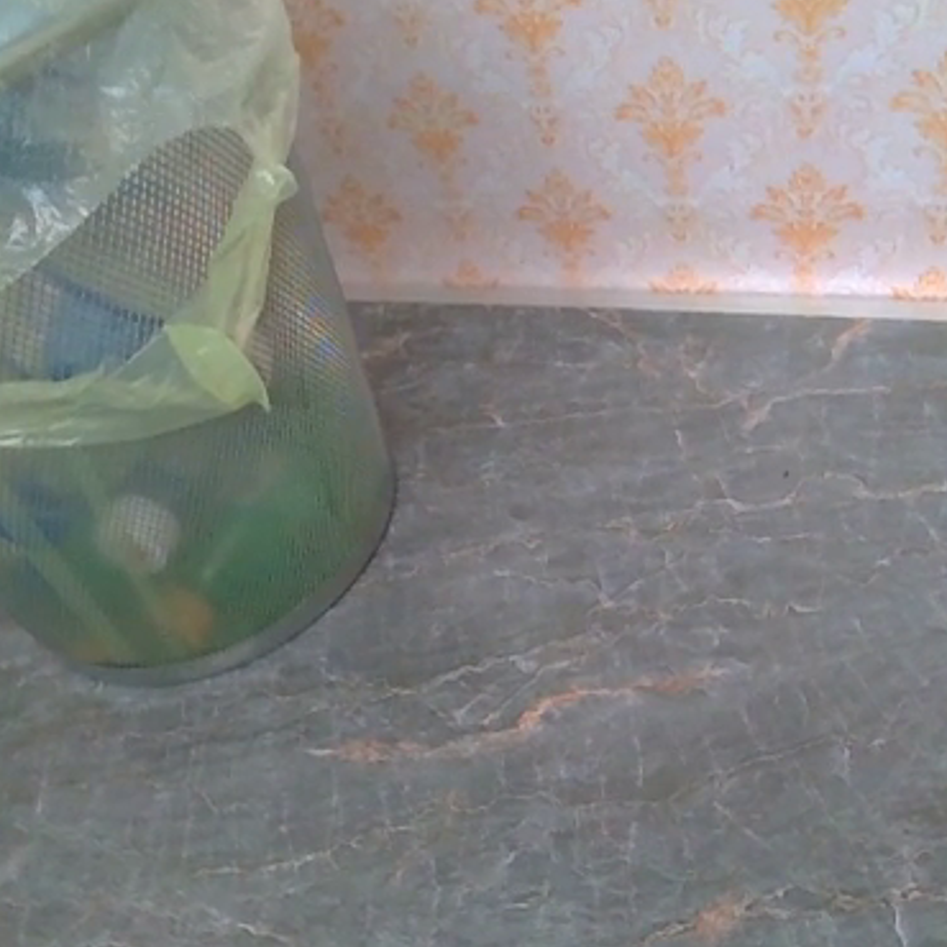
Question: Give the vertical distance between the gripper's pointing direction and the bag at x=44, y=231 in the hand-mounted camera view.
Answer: up by 3.2 centimeters

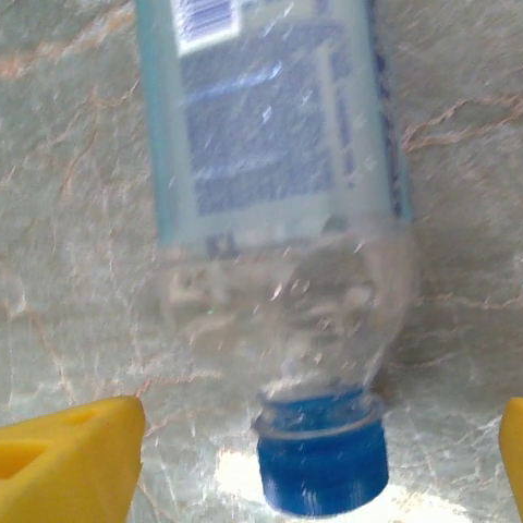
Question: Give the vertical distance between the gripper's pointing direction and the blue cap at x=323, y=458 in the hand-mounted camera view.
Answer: down by 1.0 centimeters

